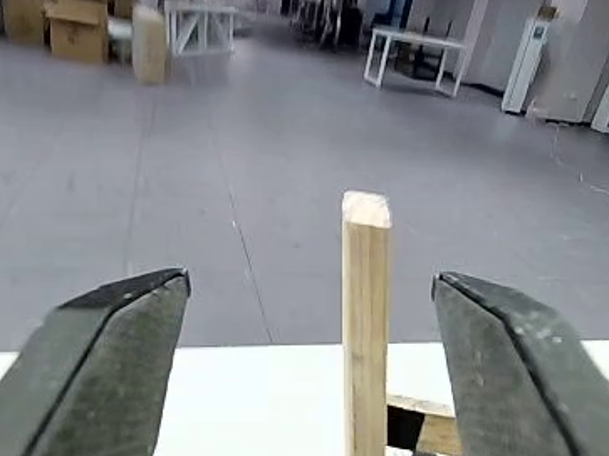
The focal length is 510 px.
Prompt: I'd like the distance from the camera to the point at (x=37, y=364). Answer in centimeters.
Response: 6.4 centimeters.

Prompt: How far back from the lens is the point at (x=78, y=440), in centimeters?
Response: 6.0 centimeters.

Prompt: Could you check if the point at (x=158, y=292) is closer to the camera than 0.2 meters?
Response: Yes.

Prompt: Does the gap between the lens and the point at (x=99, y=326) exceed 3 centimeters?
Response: Yes.

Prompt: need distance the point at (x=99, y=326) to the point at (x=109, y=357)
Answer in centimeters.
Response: 0.5 centimeters.

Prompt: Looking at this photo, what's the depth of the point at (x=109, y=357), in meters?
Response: 0.069 meters.

